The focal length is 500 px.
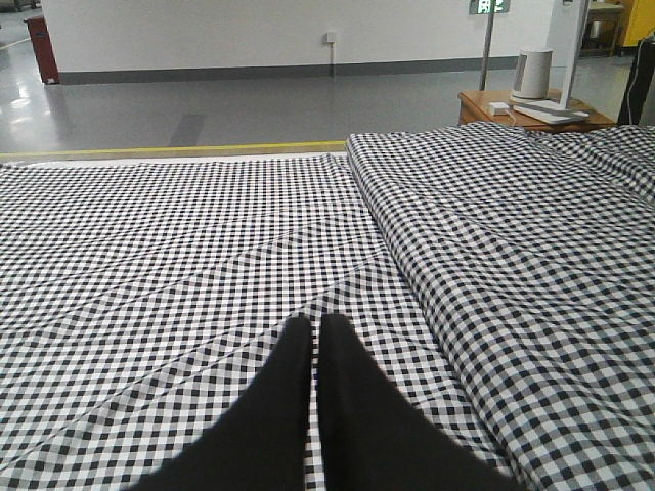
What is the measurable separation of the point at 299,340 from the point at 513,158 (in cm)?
116.5

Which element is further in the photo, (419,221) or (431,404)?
(419,221)

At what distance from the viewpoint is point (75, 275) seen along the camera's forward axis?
0.95 meters

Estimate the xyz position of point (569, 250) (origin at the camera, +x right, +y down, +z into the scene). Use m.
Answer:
(0.402, 0.041, 0.812)

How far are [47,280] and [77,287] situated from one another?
0.07m

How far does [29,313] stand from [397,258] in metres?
0.64

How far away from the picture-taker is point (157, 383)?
27.34 inches

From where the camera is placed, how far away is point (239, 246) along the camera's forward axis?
1.02 metres

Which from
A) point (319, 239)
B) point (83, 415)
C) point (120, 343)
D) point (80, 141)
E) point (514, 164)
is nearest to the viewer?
point (83, 415)

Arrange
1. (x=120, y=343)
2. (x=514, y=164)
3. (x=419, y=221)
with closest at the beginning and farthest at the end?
(x=120, y=343) → (x=419, y=221) → (x=514, y=164)

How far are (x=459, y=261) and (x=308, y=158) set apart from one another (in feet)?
2.40

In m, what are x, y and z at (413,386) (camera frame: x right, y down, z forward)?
(0.132, 0.220, 0.688)

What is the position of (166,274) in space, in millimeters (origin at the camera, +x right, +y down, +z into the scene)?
(-280, 94, 942)

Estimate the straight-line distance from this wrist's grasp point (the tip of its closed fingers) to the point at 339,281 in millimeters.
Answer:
771

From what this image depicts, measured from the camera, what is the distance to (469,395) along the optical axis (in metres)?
0.64

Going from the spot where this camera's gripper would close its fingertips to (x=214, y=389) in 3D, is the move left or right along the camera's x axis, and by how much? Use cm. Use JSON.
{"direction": "left", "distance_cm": 13.9}

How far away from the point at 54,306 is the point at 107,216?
0.34 meters

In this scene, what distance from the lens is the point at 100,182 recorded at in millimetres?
1338

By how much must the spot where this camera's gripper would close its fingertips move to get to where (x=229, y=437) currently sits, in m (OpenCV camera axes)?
(-0.012, -0.001, -0.051)

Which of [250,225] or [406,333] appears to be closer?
[406,333]

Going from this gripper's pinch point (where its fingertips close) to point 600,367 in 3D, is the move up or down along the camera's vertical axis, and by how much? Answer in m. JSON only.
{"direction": "down", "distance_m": 0.135}

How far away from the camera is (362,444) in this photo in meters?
0.07

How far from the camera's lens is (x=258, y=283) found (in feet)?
2.98

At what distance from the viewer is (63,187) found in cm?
131.7

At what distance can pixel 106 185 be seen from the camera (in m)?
1.32

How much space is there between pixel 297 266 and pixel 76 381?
409 millimetres

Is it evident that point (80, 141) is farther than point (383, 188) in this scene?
Yes
